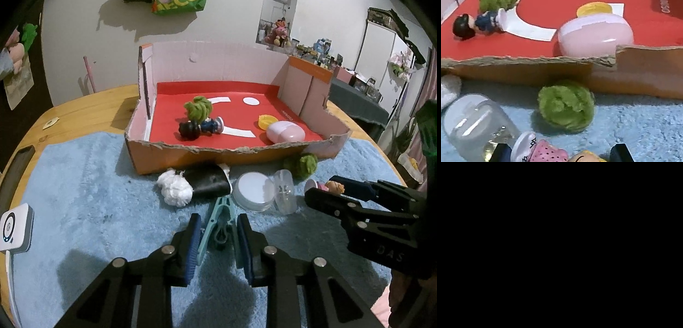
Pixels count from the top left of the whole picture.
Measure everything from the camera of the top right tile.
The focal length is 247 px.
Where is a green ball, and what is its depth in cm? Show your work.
Pixel: (565, 105)
Edges: (538, 106), (594, 106)
Size in the image = 594 - 538 = 56 px
Actual size ≈ 3.0 cm
Distance from the camera = focal length * actual size / size in the image = 247 * 3.0 / 56 = 13.2 cm
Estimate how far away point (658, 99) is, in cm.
15.2
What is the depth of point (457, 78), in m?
0.168
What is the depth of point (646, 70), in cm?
12.0
